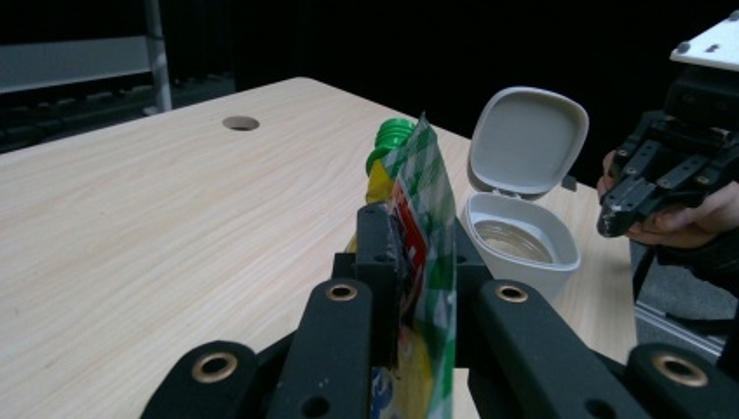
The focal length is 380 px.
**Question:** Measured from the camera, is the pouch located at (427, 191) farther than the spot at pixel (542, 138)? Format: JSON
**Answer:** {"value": false}

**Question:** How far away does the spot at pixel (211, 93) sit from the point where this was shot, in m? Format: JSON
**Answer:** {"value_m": 2.161}

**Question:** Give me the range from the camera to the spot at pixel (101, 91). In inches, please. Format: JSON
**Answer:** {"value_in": 74.2}

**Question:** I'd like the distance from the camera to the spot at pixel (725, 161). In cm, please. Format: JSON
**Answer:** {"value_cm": 24.6}

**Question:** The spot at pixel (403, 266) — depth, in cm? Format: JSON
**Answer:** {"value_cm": 8.9}

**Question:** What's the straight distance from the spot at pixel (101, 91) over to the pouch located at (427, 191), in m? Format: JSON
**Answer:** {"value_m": 2.329}

